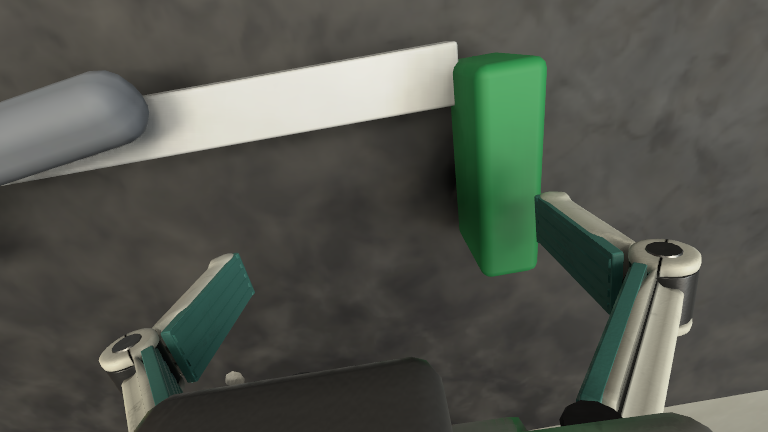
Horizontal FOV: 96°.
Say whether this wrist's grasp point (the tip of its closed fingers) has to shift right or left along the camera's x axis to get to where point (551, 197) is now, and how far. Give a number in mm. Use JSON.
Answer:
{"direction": "right", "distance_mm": 72}

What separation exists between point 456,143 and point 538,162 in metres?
0.054

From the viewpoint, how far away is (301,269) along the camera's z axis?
0.273 m

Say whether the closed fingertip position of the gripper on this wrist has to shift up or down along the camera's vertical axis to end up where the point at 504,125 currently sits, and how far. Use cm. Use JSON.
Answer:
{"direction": "up", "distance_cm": 5.8}

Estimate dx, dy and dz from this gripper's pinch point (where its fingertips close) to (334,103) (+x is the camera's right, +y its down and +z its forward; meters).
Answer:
(-0.029, -0.079, 0.026)

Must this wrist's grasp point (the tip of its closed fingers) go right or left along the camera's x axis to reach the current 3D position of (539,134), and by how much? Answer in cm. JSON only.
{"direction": "right", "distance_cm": 7.5}

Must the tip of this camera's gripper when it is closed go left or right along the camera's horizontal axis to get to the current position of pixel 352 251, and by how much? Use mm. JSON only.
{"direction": "left", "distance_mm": 25}

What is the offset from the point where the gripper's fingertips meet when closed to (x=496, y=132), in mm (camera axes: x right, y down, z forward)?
(53, -55, -5)

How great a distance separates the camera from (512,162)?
0.175 metres

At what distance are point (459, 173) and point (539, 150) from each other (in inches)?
2.23

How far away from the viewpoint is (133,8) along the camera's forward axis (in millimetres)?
190

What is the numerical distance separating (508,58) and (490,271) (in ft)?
0.376

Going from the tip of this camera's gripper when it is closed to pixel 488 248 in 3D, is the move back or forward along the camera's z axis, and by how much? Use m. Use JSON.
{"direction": "forward", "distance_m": 0.026}

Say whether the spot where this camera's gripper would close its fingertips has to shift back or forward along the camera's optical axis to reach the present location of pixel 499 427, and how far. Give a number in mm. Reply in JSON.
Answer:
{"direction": "back", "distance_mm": 119}

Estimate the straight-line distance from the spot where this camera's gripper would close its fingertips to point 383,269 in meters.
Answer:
0.110

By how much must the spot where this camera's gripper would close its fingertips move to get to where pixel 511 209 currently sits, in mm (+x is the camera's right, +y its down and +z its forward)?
(67, -18, 15)

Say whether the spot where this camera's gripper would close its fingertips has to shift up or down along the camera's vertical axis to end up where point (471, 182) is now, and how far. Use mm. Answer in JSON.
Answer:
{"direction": "up", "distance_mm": 34}

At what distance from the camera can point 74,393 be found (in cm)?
31.6

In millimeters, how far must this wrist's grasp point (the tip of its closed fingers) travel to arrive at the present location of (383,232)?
91

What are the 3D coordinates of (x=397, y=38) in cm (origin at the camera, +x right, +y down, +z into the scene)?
(0.8, -10.5, 20.5)
